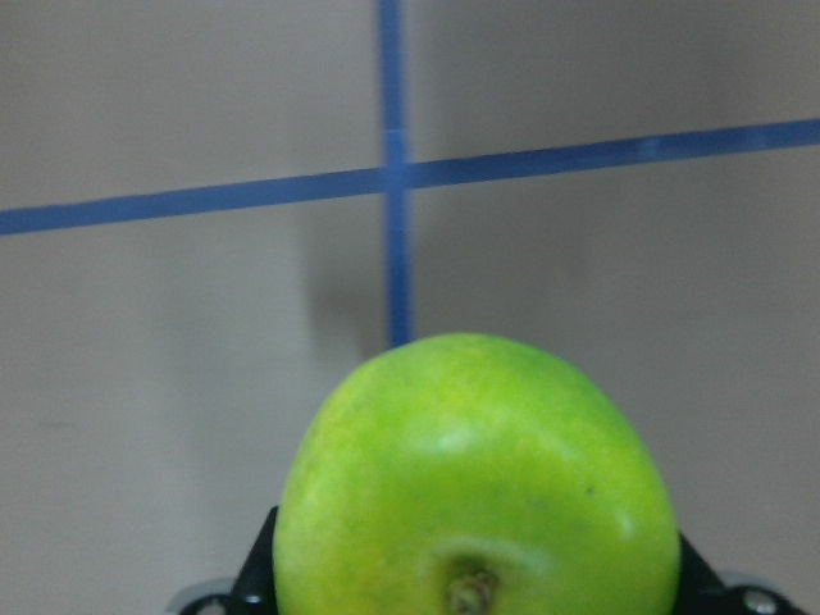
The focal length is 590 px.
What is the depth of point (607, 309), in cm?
25.2
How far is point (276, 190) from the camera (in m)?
0.243
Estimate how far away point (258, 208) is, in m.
0.244
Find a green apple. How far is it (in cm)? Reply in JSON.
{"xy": [468, 479], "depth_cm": 12.4}
